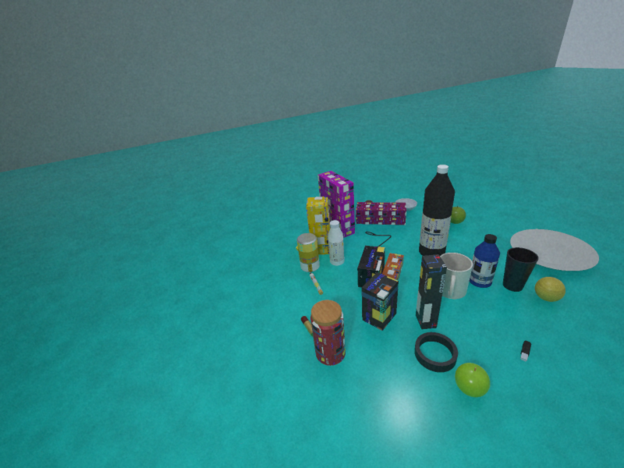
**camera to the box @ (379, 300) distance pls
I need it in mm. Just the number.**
772

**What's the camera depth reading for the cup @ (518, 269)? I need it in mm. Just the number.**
845

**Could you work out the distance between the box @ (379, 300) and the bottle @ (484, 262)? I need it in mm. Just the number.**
344

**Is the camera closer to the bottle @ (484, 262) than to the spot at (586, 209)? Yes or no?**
yes

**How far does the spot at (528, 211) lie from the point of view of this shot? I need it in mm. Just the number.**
1246

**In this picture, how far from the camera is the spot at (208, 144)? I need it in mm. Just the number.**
2643

